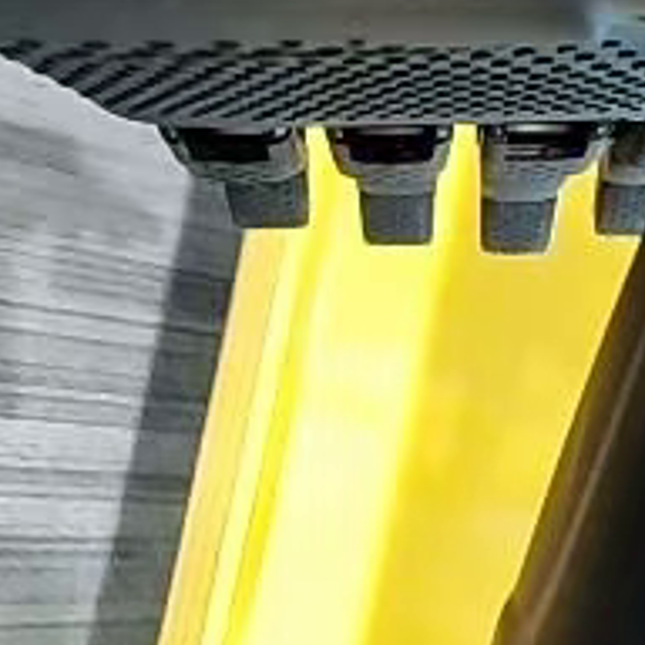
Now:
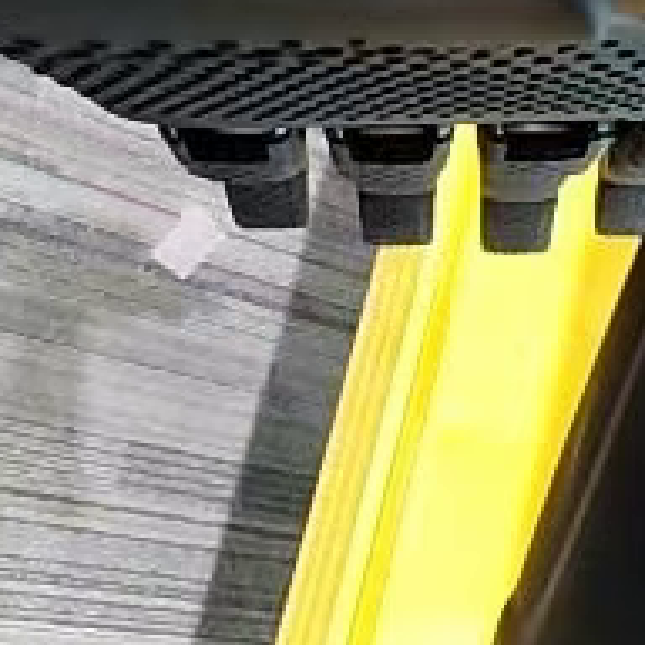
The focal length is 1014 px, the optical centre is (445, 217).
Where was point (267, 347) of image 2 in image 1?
hidden
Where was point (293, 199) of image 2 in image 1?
on the gripper
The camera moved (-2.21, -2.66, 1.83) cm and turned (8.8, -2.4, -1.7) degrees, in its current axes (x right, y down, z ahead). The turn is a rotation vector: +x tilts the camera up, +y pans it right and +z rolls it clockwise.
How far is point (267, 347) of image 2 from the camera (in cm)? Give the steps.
Match in image 1: hidden, so can't triangulate
Depth by eye ≈ 65.4 cm
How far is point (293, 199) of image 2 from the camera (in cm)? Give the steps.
Match in image 1: it moves with the camera, so can't triangulate
Depth by eye ≈ 17.0 cm
